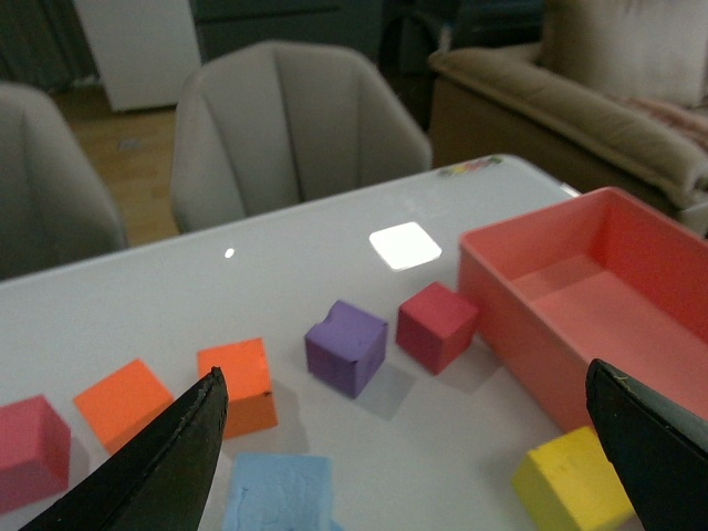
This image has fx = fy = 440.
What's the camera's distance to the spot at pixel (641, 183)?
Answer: 1054 millimeters.
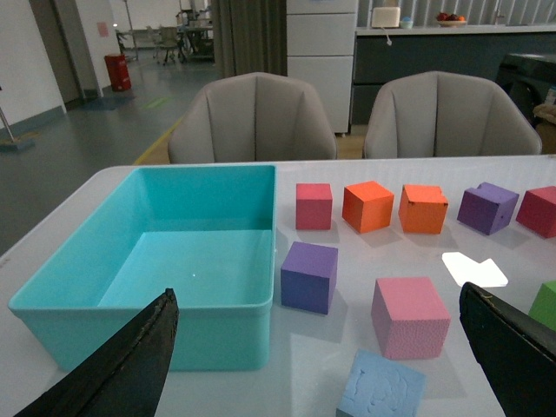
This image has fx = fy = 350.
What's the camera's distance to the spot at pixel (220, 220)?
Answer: 609 millimeters.
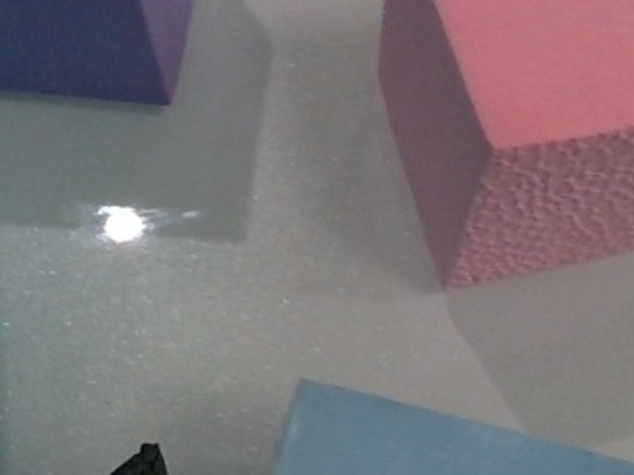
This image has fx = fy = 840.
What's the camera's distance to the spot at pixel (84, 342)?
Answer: 185 millimeters.
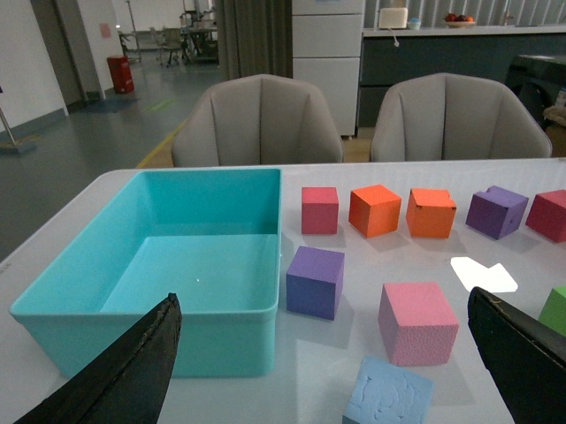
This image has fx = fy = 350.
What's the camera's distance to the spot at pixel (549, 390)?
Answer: 74 millimeters.
